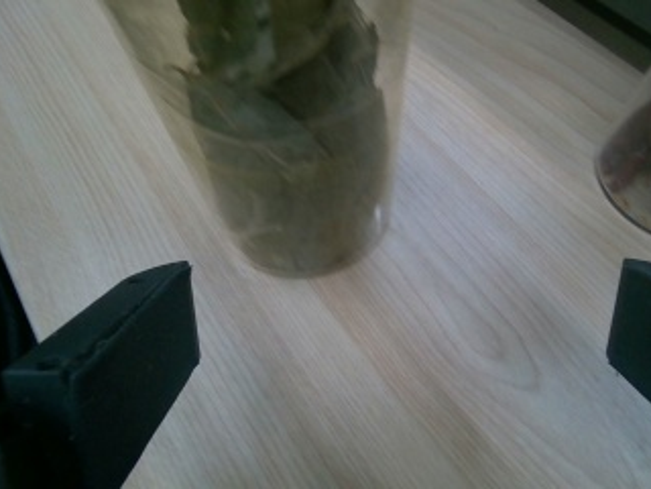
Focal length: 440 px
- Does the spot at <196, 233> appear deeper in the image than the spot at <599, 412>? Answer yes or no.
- Yes.
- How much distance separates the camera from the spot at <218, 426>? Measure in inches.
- 5.2 inches.
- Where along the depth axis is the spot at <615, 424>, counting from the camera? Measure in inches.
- 4.9 inches.
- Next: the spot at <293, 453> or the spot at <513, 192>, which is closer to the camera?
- The spot at <293, 453>.
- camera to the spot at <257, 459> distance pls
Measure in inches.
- 5.0 inches.
